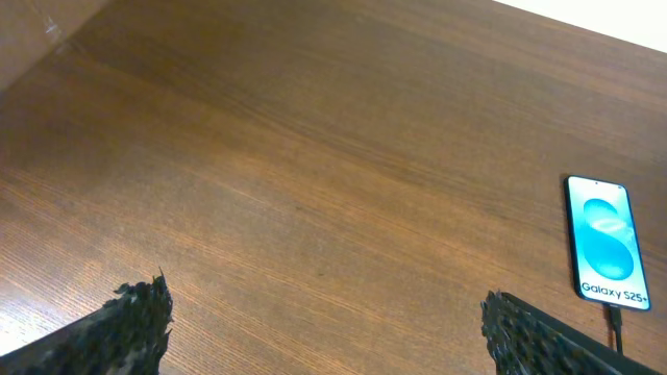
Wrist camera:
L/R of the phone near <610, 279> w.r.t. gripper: Right.
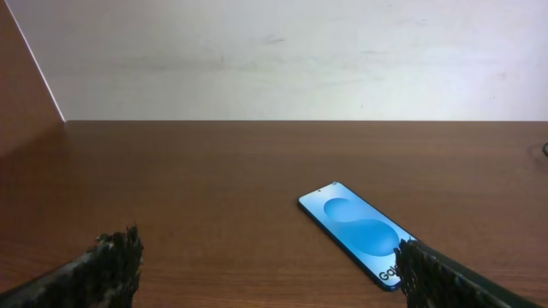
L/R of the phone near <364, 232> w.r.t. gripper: Right.
